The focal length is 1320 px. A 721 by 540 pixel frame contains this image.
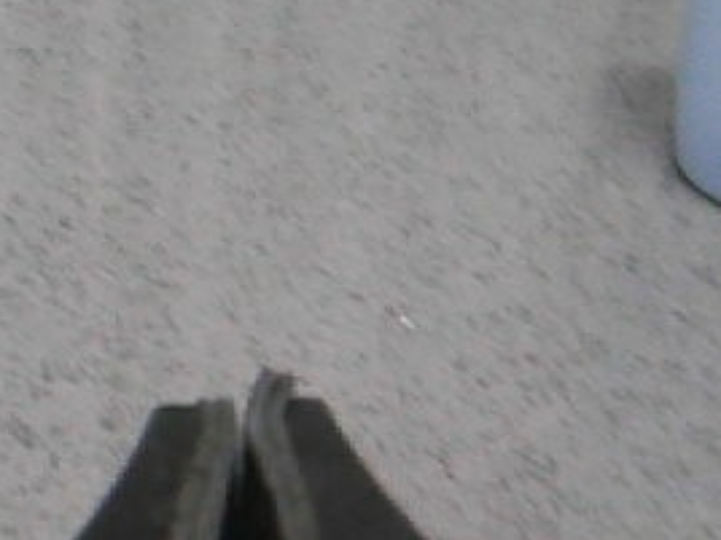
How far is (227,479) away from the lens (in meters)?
0.11

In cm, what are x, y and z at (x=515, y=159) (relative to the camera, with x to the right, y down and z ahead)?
(4.9, -3.5, 42.2)

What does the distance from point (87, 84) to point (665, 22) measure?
22.7cm

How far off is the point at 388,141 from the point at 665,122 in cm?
9.7

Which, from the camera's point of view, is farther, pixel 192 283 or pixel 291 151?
pixel 291 151

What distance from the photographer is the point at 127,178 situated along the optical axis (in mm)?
388

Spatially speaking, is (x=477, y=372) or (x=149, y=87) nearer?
(x=477, y=372)

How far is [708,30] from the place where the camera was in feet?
1.26

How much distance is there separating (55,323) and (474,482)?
4.38 inches

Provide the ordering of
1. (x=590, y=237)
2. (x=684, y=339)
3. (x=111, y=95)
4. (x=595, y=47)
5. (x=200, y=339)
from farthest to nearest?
(x=595, y=47) > (x=111, y=95) > (x=590, y=237) > (x=684, y=339) > (x=200, y=339)

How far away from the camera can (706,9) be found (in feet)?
1.26

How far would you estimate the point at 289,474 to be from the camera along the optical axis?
0.10m

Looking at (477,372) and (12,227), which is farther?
(12,227)

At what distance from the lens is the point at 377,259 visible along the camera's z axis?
1.216ft

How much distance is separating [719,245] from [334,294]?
0.12 metres

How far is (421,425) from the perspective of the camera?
1.051 ft

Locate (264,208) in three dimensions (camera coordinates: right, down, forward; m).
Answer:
(-0.028, -0.018, 0.384)

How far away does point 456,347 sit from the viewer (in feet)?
1.13

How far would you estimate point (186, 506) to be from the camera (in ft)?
0.32

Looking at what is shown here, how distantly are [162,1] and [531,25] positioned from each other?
0.14 m

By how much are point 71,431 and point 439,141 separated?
0.565ft

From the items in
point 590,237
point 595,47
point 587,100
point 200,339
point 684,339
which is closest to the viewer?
point 200,339

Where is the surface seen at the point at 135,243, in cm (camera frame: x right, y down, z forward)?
(-6.2, -0.7, 36.3)
